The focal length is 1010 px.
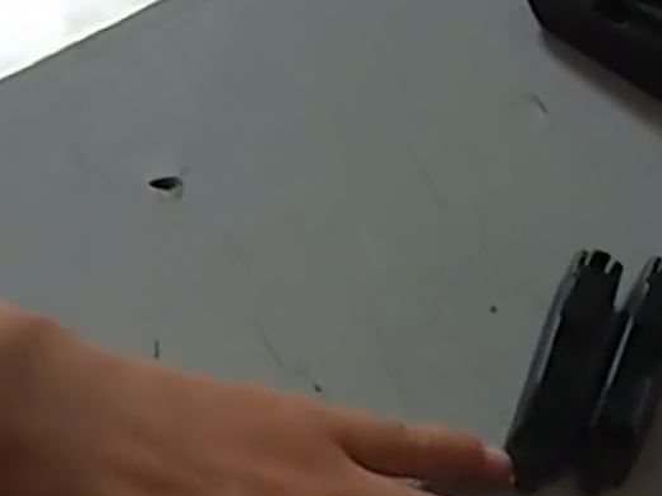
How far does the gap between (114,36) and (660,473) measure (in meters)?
0.239

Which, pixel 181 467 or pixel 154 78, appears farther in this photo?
pixel 154 78

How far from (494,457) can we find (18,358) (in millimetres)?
132

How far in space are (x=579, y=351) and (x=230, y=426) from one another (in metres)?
0.104

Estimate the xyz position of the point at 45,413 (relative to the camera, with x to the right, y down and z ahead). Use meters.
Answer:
(-0.071, 0.041, 0.251)

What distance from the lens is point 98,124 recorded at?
0.356 m

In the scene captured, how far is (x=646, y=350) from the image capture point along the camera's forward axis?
29.5cm

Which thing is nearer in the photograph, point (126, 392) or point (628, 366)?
point (126, 392)

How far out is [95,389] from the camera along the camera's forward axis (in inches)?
10.18

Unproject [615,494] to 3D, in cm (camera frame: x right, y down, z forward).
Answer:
(8.2, 7.1, 29.0)

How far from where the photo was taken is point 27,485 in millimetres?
248

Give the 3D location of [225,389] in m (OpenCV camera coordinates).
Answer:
(-0.029, 0.038, 0.274)

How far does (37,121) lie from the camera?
0.360 meters

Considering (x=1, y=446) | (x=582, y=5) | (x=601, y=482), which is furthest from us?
(x=582, y=5)

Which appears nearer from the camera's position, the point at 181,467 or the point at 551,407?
the point at 181,467

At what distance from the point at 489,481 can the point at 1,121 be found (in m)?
0.210

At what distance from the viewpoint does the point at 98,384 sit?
260 mm

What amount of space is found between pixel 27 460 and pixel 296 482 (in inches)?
2.61

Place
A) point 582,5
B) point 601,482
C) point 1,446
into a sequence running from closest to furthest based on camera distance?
point 1,446 → point 601,482 → point 582,5

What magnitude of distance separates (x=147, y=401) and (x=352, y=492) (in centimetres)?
5.8

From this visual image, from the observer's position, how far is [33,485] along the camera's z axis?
0.812 ft

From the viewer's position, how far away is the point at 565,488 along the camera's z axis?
0.291m

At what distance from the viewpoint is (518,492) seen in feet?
0.954
